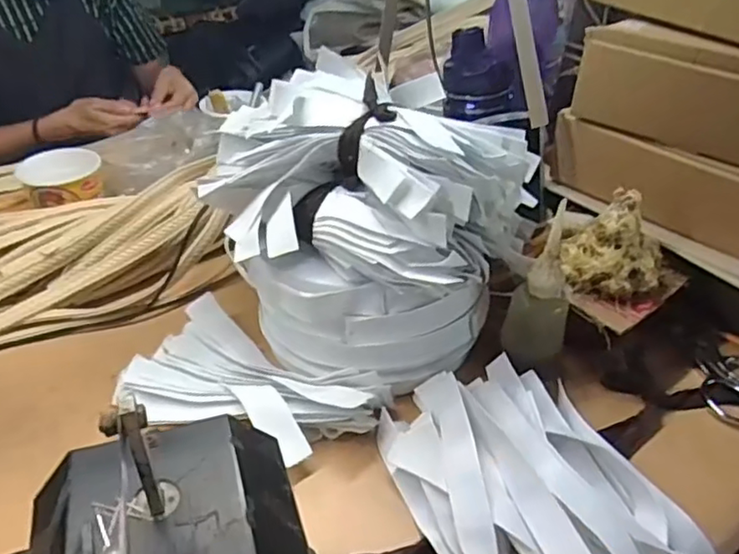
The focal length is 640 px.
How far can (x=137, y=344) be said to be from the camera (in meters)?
0.595

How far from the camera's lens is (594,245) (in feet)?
1.843

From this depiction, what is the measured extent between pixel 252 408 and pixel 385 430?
0.108 metres

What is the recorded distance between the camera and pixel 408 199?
1.540 feet

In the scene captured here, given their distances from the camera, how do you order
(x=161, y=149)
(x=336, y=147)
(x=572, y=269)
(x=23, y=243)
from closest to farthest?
1. (x=336, y=147)
2. (x=572, y=269)
3. (x=23, y=243)
4. (x=161, y=149)

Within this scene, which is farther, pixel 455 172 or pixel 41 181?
pixel 41 181

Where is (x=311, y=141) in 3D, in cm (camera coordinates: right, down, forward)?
(-4.7, -11.0, 51.3)

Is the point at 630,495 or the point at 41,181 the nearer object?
the point at 630,495

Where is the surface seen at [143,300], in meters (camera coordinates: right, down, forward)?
(-0.225, 0.024, 0.625)

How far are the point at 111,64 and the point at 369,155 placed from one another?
2.692 feet

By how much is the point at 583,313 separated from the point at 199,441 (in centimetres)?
35.6

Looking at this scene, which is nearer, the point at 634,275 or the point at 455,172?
the point at 455,172

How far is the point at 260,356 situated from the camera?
579mm

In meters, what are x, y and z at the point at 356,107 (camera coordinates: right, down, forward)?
(-0.010, -0.137, 0.515)

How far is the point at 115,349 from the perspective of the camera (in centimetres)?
59.0

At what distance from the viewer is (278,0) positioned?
1278 mm

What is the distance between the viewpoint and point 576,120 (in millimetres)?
617

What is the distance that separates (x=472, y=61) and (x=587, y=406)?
1.125ft

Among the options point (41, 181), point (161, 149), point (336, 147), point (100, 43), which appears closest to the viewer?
point (336, 147)

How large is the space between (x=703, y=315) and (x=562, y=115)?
235mm

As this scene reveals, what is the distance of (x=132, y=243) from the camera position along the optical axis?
2.185 feet

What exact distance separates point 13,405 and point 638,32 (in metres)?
0.624

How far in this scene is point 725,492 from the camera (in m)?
0.511
